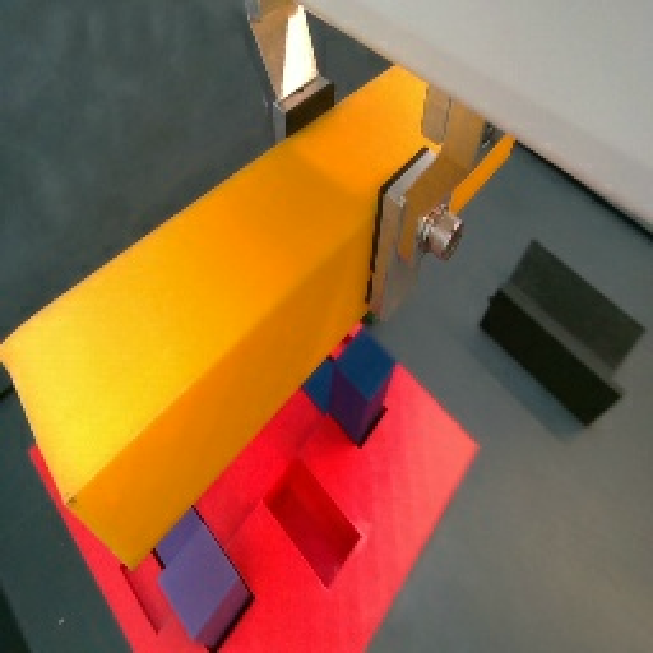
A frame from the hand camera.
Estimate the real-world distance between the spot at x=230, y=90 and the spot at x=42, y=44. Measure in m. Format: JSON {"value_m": 0.174}
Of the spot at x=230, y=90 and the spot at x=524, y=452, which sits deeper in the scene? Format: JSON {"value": "spot at x=230, y=90"}
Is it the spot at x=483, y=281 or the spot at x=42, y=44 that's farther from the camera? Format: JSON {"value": "spot at x=483, y=281"}
